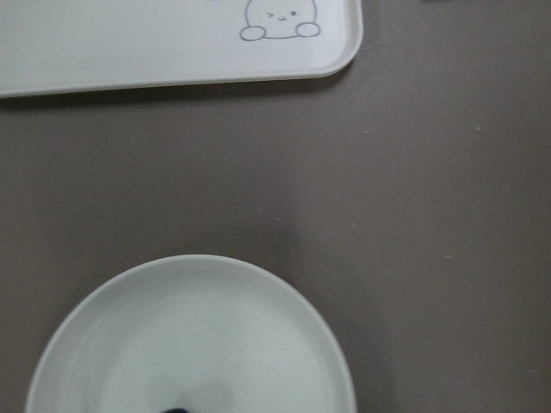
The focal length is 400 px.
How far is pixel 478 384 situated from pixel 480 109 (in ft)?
0.626

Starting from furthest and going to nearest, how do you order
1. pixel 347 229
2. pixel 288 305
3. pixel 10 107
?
pixel 10 107 > pixel 347 229 > pixel 288 305

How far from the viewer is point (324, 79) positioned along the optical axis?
29.6 centimetres

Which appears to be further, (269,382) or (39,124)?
(39,124)

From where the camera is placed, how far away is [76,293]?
0.279 m

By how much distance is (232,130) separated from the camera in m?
0.292

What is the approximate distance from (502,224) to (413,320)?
9.1cm

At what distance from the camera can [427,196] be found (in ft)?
0.923

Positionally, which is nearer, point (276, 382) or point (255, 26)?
point (276, 382)

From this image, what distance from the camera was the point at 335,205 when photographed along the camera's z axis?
0.926 feet

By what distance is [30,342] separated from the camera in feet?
0.904

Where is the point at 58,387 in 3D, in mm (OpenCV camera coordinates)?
(-138, 116, 252)

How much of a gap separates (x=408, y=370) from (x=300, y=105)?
0.199 meters

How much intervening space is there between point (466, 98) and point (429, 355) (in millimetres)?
184

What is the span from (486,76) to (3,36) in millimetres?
371

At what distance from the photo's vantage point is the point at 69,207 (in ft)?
0.946

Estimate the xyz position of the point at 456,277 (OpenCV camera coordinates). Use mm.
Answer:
(123, 50, 273)

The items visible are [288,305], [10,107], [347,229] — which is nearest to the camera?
[288,305]

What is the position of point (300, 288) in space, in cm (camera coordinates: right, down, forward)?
(1.7, 5.8, 27.5)

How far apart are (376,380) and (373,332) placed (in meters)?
0.031

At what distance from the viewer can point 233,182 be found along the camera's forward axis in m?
0.287

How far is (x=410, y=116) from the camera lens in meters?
0.290

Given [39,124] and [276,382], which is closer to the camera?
[276,382]
